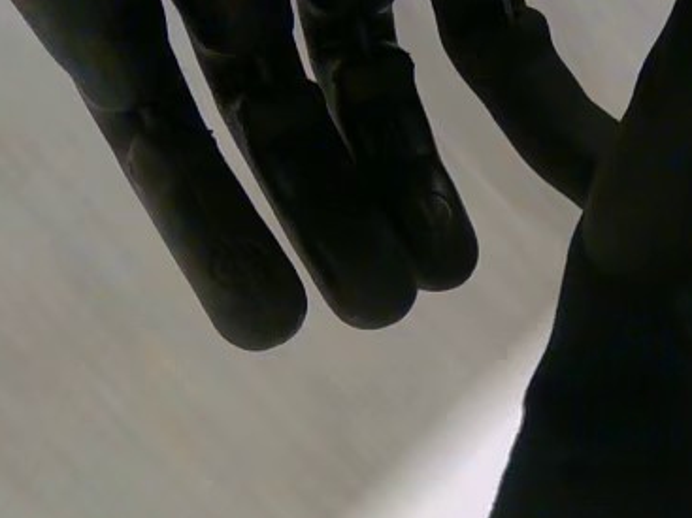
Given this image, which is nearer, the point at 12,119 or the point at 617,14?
the point at 12,119

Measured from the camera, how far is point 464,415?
596 millimetres

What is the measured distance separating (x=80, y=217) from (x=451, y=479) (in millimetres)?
321

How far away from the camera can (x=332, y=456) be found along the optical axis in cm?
59.4

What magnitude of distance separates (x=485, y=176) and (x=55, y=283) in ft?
1.092

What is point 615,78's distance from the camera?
635mm

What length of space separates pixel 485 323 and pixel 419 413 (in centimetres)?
9.5

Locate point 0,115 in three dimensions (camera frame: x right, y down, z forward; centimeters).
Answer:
(-22.2, -9.2, 52.8)

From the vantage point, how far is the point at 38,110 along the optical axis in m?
0.534

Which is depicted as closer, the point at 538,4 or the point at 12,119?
the point at 12,119

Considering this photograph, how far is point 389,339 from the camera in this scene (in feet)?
1.967

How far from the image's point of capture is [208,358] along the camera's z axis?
567 mm

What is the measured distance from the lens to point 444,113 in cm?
60.0

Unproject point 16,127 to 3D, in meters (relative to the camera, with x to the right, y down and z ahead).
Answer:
(-0.214, -0.085, 0.531)

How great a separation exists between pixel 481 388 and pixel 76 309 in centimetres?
31.6

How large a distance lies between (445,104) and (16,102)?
303 millimetres

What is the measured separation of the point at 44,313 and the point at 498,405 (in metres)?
0.337

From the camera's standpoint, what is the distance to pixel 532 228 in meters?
0.624

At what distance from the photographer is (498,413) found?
22.11 inches

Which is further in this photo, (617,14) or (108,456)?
(617,14)

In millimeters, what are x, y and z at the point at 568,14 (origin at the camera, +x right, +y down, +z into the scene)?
(187, -205, 621)
